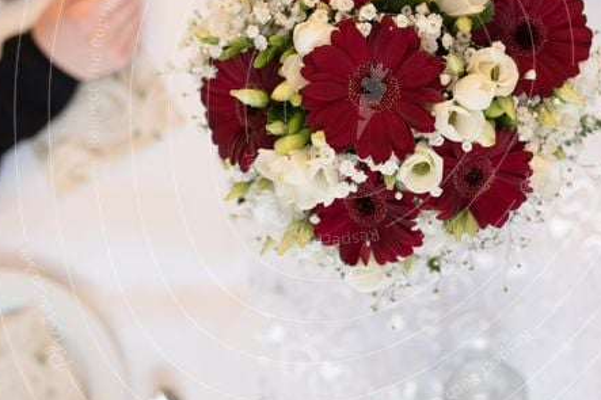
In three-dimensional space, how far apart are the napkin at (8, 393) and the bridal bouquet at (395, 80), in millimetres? A straight line from the napkin at (8, 393) to the bridal bouquet at (395, 80) would be 450 millimetres long.
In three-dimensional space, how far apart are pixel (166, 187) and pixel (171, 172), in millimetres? A straight line from pixel (166, 187) to pixel (171, 172) would be 13 millimetres long.
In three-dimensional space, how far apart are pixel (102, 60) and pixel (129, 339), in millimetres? A straight line from pixel (102, 60) to pixel (129, 339) would be 219 millimetres long.
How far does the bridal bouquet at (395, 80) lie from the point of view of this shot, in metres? The camera is separated from the bridal bouquet at (395, 80) by 0.726 metres.
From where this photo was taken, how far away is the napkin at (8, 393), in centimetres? Relative to the camera, the napkin at (8, 393) sits at a depth of 96.8 centimetres.
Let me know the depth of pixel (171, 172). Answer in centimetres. The estimated depth of pixel (171, 172) from the camera is 97.1 centimetres.
